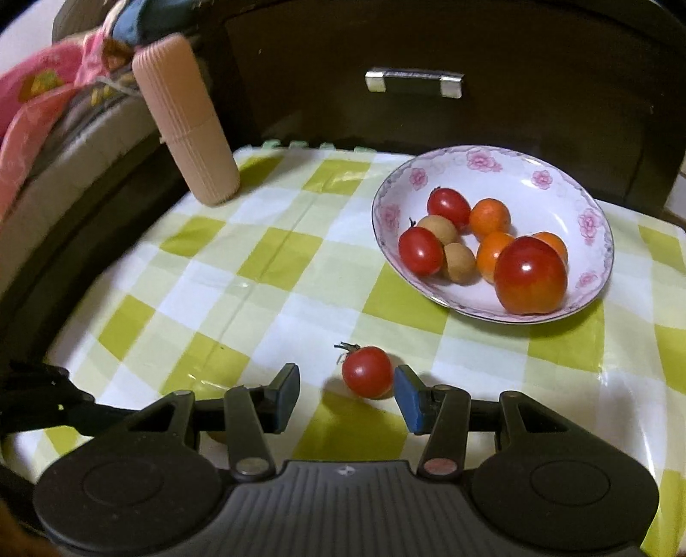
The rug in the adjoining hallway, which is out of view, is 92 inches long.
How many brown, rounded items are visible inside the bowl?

Two brown, rounded items are visible inside the bowl.

Pixel [87, 199] or the flowered dish at pixel [557, 171]: which one is farther away from the camera?

pixel [87, 199]

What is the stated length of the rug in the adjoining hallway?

92 inches

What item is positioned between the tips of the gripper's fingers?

A small red tomato

What's the camera depth reading for pixel [238, 109] in m? Number only.

0.360

Tell me by how much pixel [222, 306] is farther from the camera than the cherry tomato at pixel [368, 372]. Use m. Number only.

0.067

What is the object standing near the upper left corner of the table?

It is a pink, ribbed, cylindrical object resembling a tumbler or bottle.

